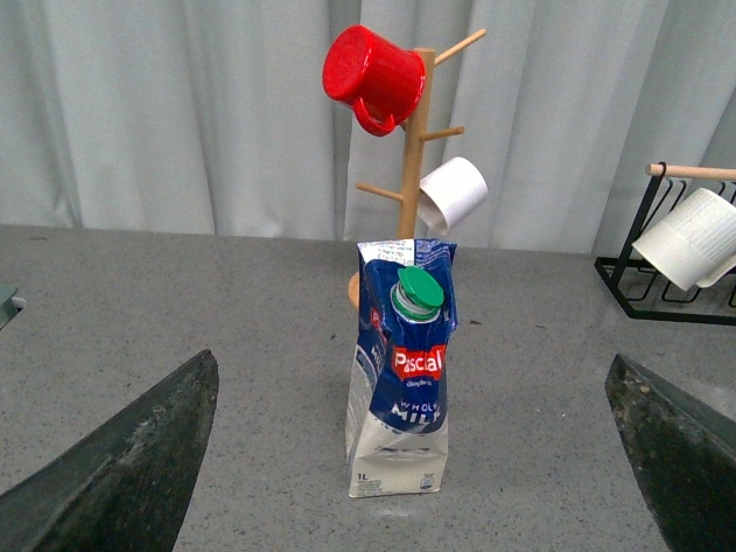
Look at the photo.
Relative to the spot at (700, 445), the spot at (265, 537) is further back by 26 centimetres.
Measured from the camera, the spot at (443, 82) is 61 centimetres away.
The spot at (254, 497) sits 36 centimetres from the camera.
Along the optical axis, the spot at (552, 406) is offset behind the spot at (198, 531) by 13 centimetres.
